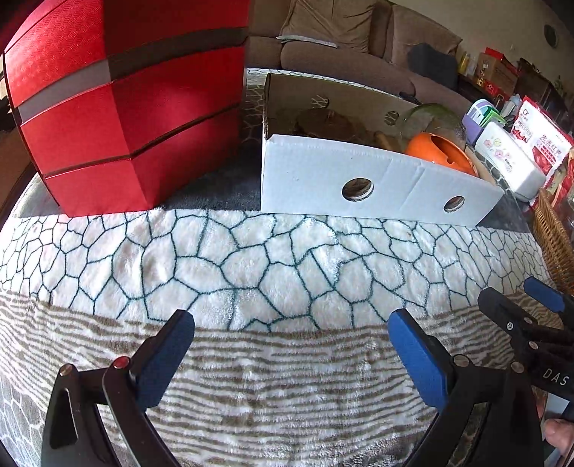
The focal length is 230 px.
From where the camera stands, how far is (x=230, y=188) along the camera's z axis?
0.197 m

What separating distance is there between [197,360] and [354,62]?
1.123m

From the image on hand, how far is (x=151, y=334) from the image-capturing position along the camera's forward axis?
0.381 ft

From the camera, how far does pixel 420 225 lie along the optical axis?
20.2 cm

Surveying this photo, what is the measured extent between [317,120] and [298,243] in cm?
14.6

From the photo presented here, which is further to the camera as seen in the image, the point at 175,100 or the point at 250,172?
the point at 250,172

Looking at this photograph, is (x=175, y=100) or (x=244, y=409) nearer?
(x=244, y=409)

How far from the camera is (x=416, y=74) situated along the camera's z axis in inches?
37.50

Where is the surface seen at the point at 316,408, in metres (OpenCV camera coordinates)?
(0.016, 0.098, 0.104)

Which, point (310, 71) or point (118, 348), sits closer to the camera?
point (118, 348)

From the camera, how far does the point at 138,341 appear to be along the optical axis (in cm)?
11.2

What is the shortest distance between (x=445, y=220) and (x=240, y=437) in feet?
0.841

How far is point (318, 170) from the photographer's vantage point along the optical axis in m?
0.152

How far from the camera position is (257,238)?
0.169 m

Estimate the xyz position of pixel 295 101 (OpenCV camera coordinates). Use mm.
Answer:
(10, -169, 265)

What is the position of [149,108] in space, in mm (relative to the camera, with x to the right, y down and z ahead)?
(-91, -84, 119)

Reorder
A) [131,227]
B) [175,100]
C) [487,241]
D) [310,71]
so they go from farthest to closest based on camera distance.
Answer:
1. [310,71]
2. [487,241]
3. [131,227]
4. [175,100]

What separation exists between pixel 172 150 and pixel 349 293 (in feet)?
0.555

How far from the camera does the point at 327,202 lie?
0.582 ft

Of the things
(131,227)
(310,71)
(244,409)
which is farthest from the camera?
(310,71)

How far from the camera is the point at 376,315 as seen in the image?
0.143m

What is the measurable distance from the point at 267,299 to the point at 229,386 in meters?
0.059

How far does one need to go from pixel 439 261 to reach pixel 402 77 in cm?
108.8
